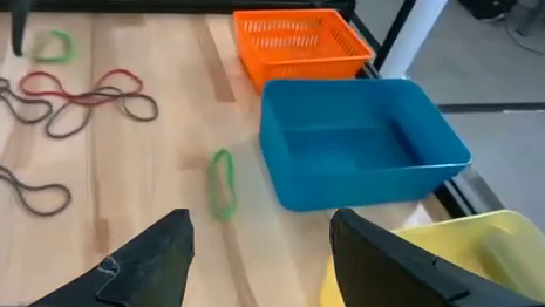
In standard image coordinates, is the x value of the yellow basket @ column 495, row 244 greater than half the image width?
yes
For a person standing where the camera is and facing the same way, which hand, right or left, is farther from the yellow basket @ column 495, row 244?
left
